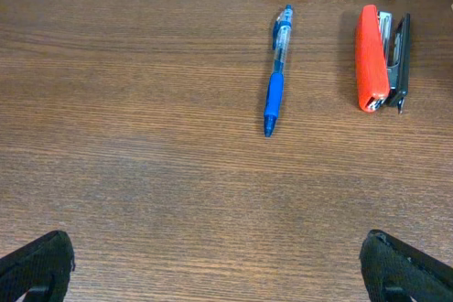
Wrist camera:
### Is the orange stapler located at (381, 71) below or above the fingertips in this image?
above

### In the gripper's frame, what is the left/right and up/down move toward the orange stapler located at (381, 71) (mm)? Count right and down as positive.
+122, -20

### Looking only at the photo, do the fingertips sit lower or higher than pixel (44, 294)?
higher

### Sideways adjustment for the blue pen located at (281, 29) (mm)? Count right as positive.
+55

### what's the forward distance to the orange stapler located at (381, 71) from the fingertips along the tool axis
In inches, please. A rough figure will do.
6

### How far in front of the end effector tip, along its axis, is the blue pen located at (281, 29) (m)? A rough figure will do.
0.21

